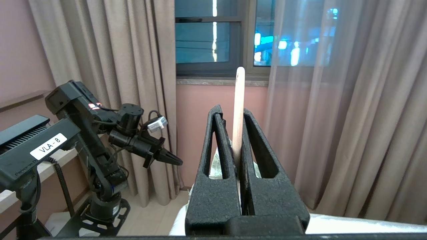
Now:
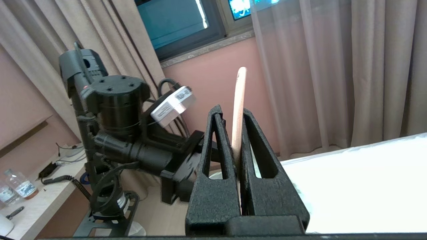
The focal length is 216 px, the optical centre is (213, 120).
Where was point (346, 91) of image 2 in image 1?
[328, 159]
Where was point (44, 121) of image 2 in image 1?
[41, 94]
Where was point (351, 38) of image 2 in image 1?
[344, 117]
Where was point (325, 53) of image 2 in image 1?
[321, 122]
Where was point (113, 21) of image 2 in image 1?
[149, 30]
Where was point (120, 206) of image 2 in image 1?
[113, 214]
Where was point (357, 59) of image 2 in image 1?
[344, 137]
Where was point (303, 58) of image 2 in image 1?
[301, 119]
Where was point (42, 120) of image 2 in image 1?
[40, 93]
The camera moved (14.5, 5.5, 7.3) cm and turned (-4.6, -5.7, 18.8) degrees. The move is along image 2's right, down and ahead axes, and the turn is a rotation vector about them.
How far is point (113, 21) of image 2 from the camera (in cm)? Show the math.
Same point in image 1: (149, 30)
Lens distortion: small
With the camera's turn undone = (149, 30) rotated by (4.6, 5.7, -18.8) degrees = (142, 35)
Parallax in x = 142 - 113 = 29 px
Pixels from centre = 142 - 213 = -71 px
Depth = (focal length · move right - pixels from centre · move ahead) / parallax = (216 · 14.5 - (-71) · 7.3) / 29 = (3132 - (-518.3)) / 29 = 3650.3 / 29 = 125.9 cm
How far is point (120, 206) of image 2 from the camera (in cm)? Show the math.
Same point in image 1: (113, 214)
Lens distortion: small
With the camera's turn undone = (113, 214) rotated by (4.6, 5.7, -18.8) degrees = (171, 213)
Parallax in x = 171 - 120 = 51 px
Pixels from centre = 171 - 213 = -42 px
Depth = (focal length · move right - pixels from centre · move ahead) / parallax = (216 · 14.5 - (-42) · 7.3) / 51 = (3132 - (-306.6)) / 51 = 3438.6 / 51 = 67.4 cm
